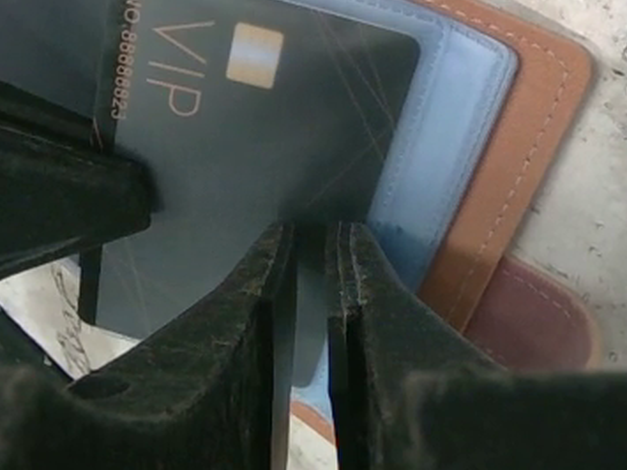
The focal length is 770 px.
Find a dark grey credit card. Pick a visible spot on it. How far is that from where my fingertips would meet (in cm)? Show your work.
Where the fingertips would meet: pixel (316, 237), depth: about 14.9 cm
Dark grey credit card: pixel (255, 85), depth: about 14.4 cm
Ahead = object depth - fingertip depth = 14.4 - 14.9 = -0.5 cm
Right of the fingertips: about -1.1 cm
Down from the fingertips: about -2.9 cm
Straight-line distance = sqrt(ahead^2 + right^2 + down^2) = sqrt((-0.5)^2 + (-1.1)^2 + (-2.9)^2) = 3.1 cm
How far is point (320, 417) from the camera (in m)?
0.171
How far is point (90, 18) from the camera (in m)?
0.171
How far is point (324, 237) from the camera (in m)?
0.153
